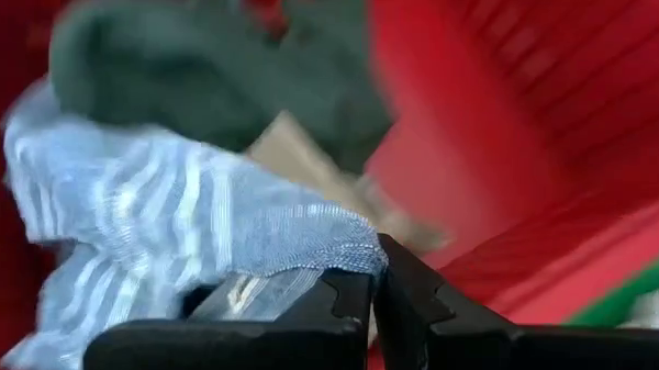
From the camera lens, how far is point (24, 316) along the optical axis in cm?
21.3

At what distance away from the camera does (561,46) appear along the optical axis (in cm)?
36.3

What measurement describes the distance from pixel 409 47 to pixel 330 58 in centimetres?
12.8

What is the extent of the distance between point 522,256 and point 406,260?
200 mm

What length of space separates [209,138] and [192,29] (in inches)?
3.03

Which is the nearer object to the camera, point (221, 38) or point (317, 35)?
point (221, 38)

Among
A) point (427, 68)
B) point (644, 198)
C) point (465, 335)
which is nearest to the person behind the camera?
point (465, 335)

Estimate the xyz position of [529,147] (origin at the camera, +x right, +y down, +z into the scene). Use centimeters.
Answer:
(23.6, -4.4, 41.8)

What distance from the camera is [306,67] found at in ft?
1.064

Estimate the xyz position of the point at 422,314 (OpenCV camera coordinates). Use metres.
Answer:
(0.016, 0.022, 0.061)

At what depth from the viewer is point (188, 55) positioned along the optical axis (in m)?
0.246

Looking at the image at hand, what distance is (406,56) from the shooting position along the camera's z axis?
0.439 meters

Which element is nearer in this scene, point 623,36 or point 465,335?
point 465,335

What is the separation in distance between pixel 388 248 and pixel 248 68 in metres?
0.218

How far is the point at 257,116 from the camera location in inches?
10.62

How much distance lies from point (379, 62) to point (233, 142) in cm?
23.9

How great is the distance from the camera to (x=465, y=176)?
40.3cm

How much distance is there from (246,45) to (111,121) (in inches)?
4.50

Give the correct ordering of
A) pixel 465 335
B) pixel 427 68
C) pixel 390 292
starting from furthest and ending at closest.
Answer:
1. pixel 427 68
2. pixel 390 292
3. pixel 465 335

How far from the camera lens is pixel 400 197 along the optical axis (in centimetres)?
38.7

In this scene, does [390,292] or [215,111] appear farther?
[215,111]

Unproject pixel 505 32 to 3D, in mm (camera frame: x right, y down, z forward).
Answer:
(205, -177, 413)

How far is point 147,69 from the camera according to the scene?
243 mm
